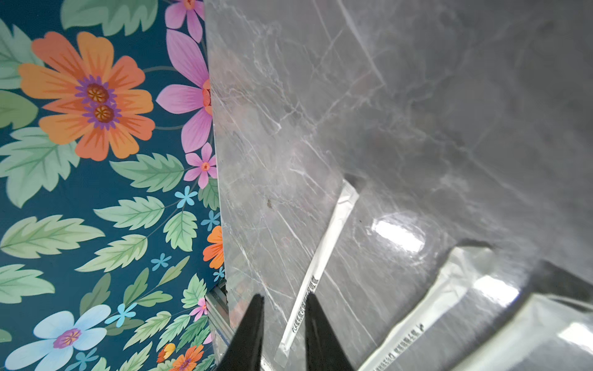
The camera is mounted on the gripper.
Prompt: The straws at (325, 248) and pixel (477, 17): distance? Use a full sentence.
Response: The distance of the straws at (325, 248) from pixel (477, 17) is about 0.130m.

Prompt: What distance is pixel (261, 234) from the camera at? Use a full sentence.
Response: Pixel (261, 234) is at a depth of 0.203m.

Prompt: For this image, determine the depth of the straws at (325, 248). Use a full sentence.
Response: Judging by eye, the straws at (325, 248) are 0.151m from the camera.

Prompt: Depth to pixel (202, 105), please. Use a full sentence.
Response: From where the picture was taken, pixel (202, 105) is about 0.263m away.

Prompt: What's the depth of pixel (289, 257) in this frame? Use a full sentence.
Response: From the lens, pixel (289, 257) is about 0.185m away.

Prompt: What's the camera depth reading for pixel (203, 287)? Use a full sentence.
Response: Along the camera's viewing axis, pixel (203, 287) is 0.407m out.

Prompt: Which is closer to where the photo was taken from, pixel (385, 285) or pixel (477, 17)? Use a full sentence.
Response: Measured from the camera, the closer of pixel (385, 285) and pixel (477, 17) is pixel (477, 17).

